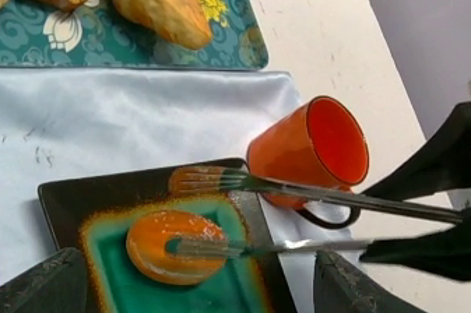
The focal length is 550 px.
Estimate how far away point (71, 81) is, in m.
0.42
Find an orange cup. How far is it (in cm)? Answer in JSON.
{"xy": [309, 147], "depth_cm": 48.1}
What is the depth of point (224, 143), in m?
0.53
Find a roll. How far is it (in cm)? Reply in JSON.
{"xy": [147, 242], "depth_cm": 39.8}
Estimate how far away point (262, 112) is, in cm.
58.0
